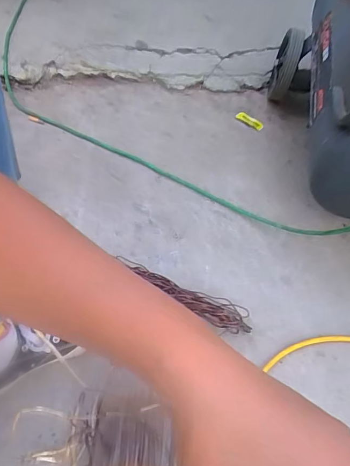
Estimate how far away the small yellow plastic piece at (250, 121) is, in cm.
88.5
